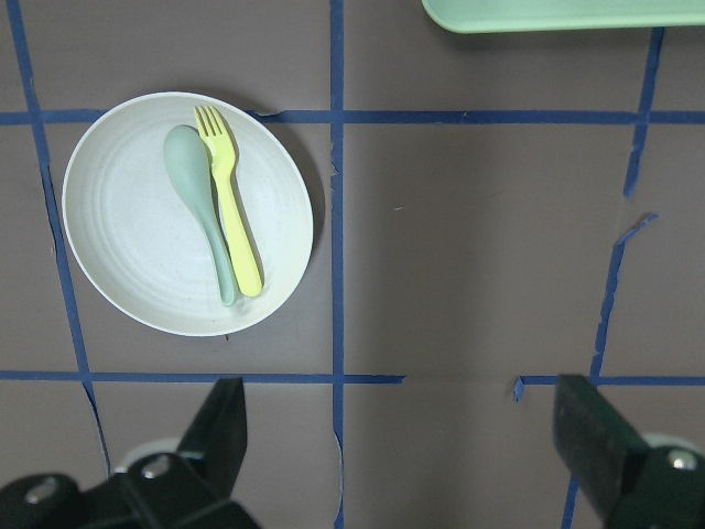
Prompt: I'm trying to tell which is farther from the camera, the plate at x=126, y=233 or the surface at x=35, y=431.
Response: surface at x=35, y=431

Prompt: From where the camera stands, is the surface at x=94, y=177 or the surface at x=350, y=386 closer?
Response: surface at x=94, y=177

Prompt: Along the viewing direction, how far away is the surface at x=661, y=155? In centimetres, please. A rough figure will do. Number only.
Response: 41

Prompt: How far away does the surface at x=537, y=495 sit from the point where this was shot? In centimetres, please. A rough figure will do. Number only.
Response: 53

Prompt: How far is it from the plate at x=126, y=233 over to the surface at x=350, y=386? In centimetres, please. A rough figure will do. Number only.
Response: 24

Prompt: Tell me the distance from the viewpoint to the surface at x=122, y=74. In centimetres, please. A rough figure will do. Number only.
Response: 40

